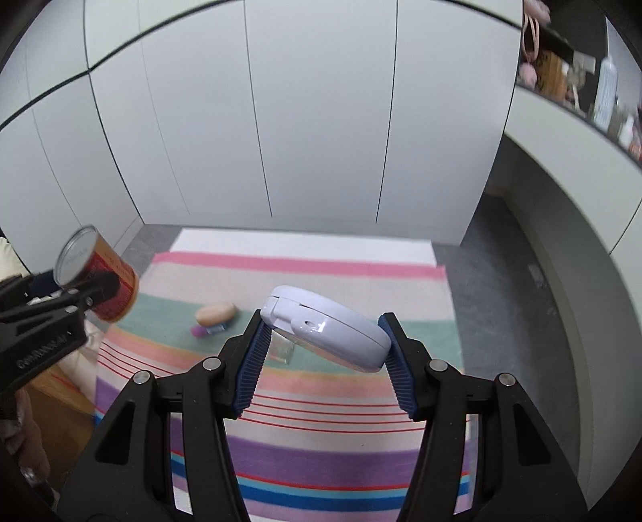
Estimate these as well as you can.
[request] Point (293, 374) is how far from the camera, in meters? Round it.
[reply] 0.30
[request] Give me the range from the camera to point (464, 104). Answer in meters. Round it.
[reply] 0.61
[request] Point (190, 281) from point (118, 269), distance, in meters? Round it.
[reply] 0.28
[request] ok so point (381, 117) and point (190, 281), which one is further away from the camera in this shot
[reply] point (381, 117)
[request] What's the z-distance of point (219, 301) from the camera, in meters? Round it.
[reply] 0.38
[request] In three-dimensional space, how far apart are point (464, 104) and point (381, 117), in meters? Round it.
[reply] 0.30
